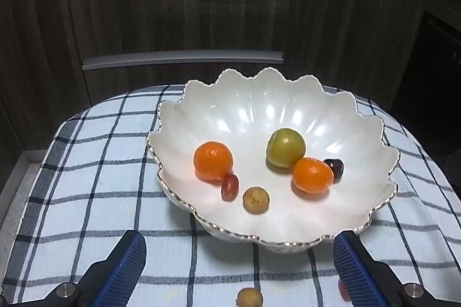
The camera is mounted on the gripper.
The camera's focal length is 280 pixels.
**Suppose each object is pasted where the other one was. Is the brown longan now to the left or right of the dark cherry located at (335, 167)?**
right

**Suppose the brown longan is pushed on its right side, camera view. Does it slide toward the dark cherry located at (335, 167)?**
no

